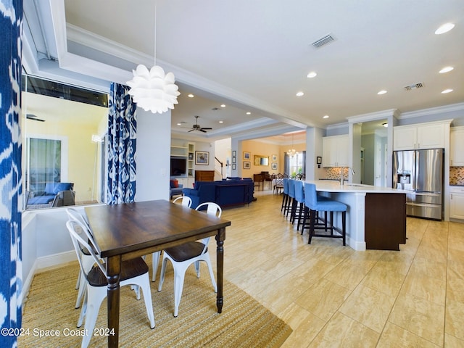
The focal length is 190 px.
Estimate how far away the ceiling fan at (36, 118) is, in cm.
251.8
